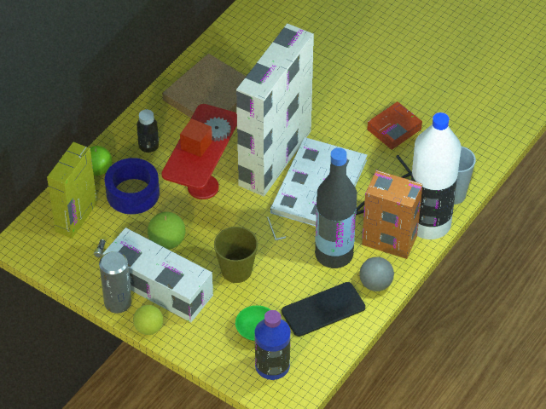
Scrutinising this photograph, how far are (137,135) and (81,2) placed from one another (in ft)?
0.997

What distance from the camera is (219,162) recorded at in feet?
11.897

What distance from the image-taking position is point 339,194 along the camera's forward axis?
10.818 feet

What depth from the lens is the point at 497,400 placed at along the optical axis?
432.6cm

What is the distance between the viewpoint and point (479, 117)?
3.704 m

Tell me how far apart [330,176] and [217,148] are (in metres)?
0.292

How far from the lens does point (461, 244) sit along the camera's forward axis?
182.16 inches

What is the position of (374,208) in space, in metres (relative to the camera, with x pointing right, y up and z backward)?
(0.194, -0.007, -3.389)

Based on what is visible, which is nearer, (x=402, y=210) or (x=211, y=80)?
(x=402, y=210)

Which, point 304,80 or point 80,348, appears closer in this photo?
point 304,80

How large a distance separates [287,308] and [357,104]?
0.553 meters

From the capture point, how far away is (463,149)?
3503 mm

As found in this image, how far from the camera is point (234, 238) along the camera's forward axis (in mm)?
3428

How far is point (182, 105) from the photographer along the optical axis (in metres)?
3.691

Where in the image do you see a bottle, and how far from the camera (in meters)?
(148, 131), 3.592 meters

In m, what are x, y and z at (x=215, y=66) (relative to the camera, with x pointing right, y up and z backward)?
(-0.122, 0.293, -3.760)

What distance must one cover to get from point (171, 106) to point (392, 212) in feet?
1.978

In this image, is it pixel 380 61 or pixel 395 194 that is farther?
pixel 380 61
